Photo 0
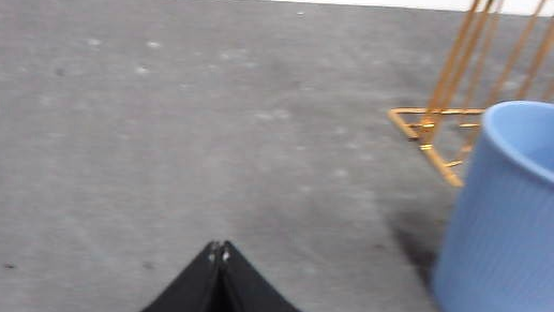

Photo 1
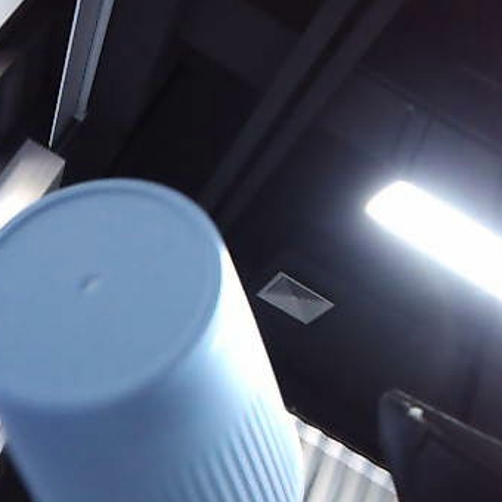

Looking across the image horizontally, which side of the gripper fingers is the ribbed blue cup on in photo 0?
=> Right.
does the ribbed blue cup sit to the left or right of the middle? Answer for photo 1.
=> Left.
